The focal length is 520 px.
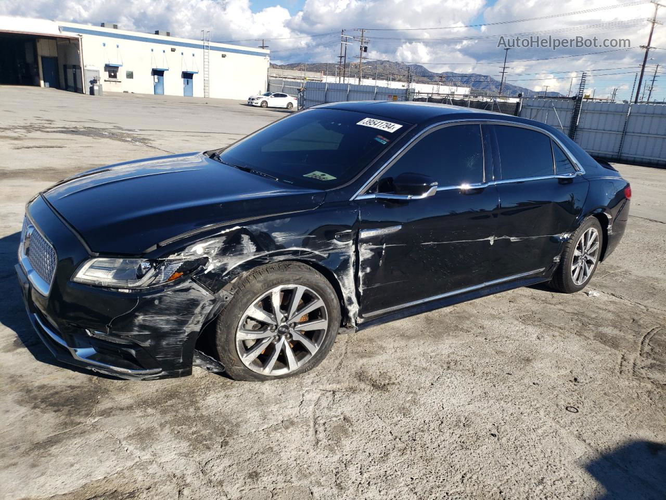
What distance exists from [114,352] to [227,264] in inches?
29.3

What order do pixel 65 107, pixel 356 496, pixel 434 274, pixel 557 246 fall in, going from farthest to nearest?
1. pixel 65 107
2. pixel 557 246
3. pixel 434 274
4. pixel 356 496

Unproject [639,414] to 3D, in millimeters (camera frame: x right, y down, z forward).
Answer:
(1909, 1027, 3221)

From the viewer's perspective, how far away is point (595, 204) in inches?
195

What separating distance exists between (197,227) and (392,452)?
1.57m

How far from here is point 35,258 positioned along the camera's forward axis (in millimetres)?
3078

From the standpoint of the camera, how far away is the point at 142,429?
8.81ft

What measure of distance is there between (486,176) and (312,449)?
2.45 metres

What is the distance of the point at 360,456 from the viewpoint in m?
2.65

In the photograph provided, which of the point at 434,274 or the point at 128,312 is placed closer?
the point at 128,312

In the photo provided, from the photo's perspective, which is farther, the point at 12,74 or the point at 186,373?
the point at 12,74

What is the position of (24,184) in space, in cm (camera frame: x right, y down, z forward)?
(-466, -100, 781)

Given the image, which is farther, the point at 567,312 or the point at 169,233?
the point at 567,312

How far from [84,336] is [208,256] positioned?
2.50 feet

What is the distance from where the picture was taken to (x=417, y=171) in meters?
3.62

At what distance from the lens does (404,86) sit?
5809cm

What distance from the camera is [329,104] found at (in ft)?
15.6

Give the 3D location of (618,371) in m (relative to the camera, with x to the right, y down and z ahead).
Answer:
(2.07, 0.88, 3.74)

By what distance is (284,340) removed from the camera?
3156mm

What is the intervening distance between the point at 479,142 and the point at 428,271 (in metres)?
1.15

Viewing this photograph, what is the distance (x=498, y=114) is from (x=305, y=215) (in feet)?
7.43

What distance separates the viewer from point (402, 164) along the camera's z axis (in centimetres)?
357

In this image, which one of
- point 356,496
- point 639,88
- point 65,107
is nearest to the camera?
point 356,496
